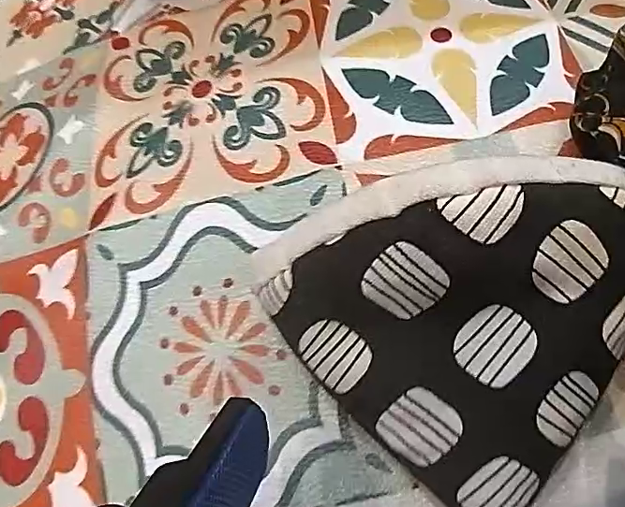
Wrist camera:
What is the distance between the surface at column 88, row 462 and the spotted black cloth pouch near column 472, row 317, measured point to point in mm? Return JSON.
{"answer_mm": 122}
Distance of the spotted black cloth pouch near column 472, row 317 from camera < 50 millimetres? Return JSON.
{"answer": false}
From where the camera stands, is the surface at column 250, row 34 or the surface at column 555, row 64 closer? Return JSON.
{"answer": "surface at column 555, row 64"}
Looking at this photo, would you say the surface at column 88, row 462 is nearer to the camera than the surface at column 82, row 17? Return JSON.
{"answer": true}
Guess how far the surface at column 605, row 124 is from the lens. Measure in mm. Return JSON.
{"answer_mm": 121}
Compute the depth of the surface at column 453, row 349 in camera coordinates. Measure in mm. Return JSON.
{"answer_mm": 120}
